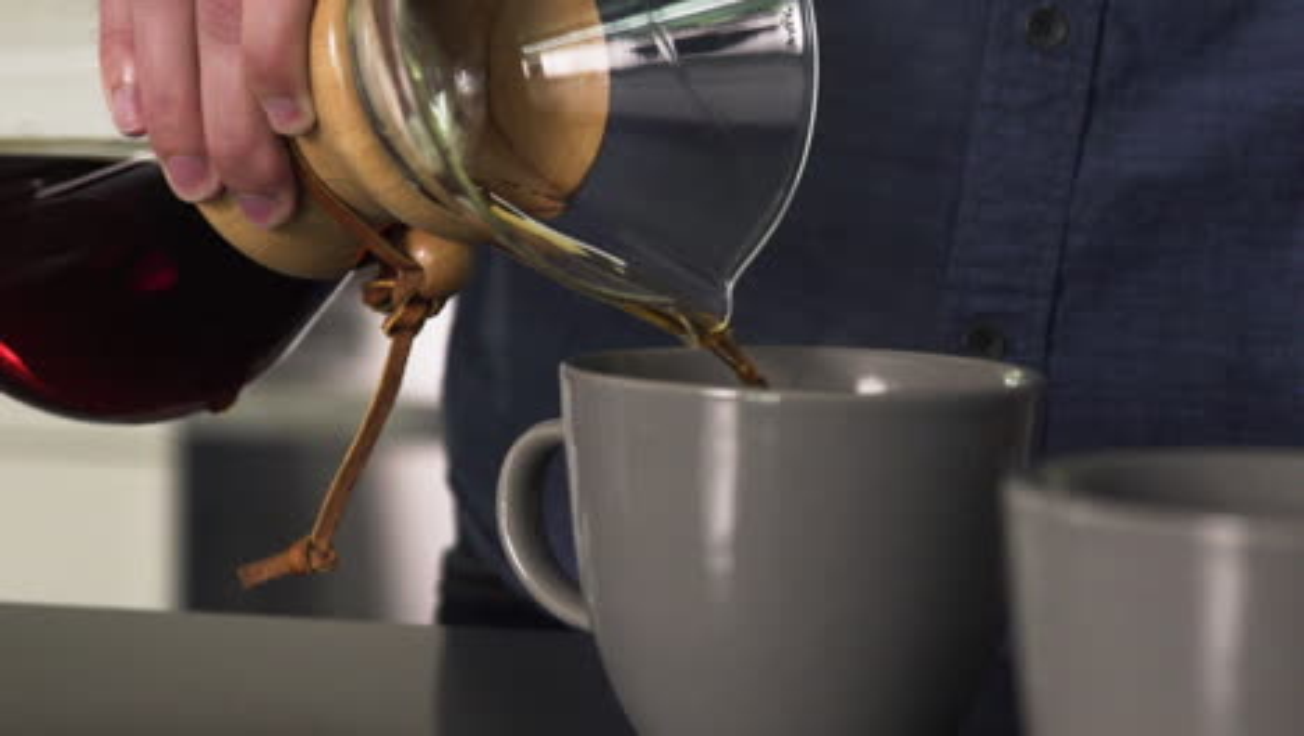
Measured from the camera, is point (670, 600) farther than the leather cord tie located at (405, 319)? no
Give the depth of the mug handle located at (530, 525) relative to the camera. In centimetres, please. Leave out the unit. 68.9
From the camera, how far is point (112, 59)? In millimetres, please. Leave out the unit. 750
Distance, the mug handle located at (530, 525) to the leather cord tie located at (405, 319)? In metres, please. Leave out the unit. 0.058
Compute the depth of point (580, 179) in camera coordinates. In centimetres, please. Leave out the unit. 72.4
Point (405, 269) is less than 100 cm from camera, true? yes
